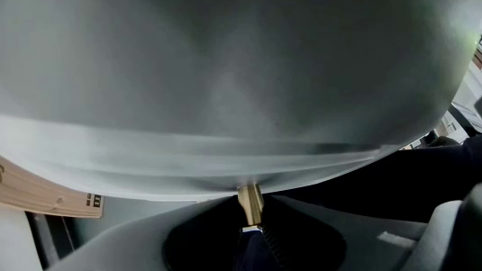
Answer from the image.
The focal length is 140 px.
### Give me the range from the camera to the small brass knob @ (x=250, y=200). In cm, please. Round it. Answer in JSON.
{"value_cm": 9}

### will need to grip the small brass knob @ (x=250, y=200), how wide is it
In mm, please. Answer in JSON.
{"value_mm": 16}

